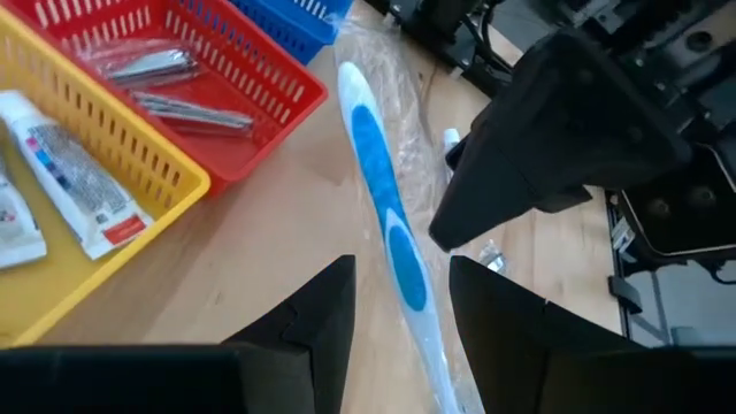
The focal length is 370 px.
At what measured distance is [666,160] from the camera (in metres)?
0.119

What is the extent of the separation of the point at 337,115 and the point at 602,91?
0.253 metres

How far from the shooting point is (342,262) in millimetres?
100

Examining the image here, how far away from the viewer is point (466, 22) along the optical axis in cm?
50.1

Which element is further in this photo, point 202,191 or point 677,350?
point 202,191

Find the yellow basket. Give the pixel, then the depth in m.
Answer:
[53,234], 0.198 m

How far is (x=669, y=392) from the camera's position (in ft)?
0.121

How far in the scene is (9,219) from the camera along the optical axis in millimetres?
185

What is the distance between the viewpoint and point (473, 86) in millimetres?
493

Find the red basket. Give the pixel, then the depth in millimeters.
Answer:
(173, 79), 270 millimeters

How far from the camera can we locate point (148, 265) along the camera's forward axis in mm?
218

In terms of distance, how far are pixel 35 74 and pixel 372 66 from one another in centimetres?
28.8

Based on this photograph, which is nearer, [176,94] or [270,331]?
[270,331]

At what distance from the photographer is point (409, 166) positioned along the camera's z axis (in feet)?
1.203

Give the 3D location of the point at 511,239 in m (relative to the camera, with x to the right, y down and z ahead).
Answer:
(0.150, 0.032, 0.399)

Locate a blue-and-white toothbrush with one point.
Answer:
(380,183)

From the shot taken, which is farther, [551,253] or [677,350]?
[551,253]

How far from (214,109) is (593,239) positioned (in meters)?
0.477

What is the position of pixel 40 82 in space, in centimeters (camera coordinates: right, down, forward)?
(-17.7, -6.9, 19.8)

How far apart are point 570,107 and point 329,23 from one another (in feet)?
0.908
